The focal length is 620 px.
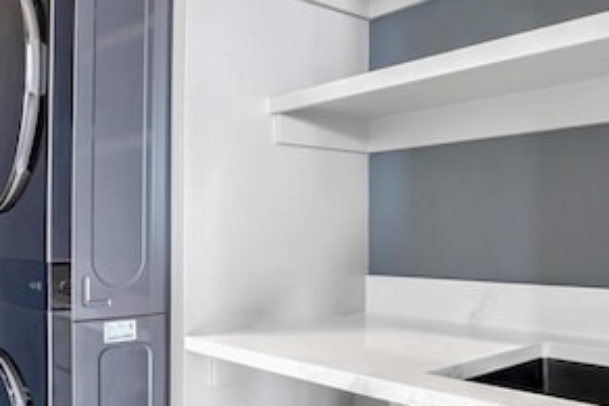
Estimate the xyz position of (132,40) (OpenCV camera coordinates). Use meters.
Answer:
(-0.39, -0.36, 1.36)

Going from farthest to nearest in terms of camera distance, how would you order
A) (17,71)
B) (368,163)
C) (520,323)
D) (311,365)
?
(368,163)
(520,323)
(17,71)
(311,365)

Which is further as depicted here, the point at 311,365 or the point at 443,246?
the point at 443,246

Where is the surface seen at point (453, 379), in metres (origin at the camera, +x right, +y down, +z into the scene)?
(0.23, 0.28, 1.01)

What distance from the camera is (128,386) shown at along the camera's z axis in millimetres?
1322

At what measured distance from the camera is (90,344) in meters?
1.25

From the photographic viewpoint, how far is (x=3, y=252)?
139cm

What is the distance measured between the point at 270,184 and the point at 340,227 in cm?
31

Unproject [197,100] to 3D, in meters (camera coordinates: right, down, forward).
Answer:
(-0.25, -0.24, 1.42)

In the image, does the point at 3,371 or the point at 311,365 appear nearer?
the point at 311,365

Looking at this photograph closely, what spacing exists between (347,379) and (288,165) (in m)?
0.74

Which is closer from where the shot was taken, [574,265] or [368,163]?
[574,265]

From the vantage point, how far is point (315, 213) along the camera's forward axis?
1718 mm

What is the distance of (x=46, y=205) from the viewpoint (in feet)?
3.98

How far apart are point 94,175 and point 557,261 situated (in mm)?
1083

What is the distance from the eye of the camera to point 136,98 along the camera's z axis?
136 centimetres

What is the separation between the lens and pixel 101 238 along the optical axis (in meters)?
1.28

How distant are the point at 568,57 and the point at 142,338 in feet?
3.42

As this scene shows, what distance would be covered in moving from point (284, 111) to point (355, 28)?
0.46m

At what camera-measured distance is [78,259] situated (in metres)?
1.23

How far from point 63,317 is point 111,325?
12cm

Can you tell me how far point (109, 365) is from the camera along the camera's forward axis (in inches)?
50.6

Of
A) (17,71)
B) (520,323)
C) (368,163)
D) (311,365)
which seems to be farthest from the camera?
(368,163)
